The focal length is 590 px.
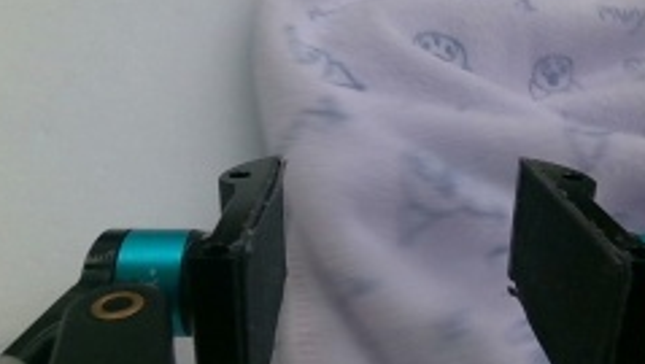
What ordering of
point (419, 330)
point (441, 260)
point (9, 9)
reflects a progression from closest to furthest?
point (419, 330), point (441, 260), point (9, 9)

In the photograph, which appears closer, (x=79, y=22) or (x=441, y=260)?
(x=441, y=260)

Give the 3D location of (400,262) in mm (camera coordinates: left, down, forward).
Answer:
(-20, 20, 148)

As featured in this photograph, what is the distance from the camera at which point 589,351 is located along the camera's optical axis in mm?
77

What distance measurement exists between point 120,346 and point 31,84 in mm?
125

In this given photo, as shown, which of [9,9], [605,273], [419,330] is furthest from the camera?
[9,9]

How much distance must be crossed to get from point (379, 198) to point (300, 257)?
0.106 ft

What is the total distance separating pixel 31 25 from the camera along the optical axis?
0.579 ft

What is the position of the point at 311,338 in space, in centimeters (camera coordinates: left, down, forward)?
(0.2, 3.2, 11.9)

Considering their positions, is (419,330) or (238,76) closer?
(419,330)

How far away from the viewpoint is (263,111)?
0.170m

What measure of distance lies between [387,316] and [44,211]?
0.084 meters

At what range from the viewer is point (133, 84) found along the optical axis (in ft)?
0.562

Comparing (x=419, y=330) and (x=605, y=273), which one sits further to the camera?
(x=419, y=330)

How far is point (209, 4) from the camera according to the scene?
20.0 centimetres

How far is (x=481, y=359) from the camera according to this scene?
12.2cm

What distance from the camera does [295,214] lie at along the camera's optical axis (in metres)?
0.150

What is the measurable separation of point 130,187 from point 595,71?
0.585ft

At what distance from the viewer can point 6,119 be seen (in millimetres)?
154

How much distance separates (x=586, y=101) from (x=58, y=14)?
185mm

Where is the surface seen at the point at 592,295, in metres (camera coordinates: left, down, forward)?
(-0.036, 0.015, 0.077)

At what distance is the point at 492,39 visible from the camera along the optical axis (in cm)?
21.0
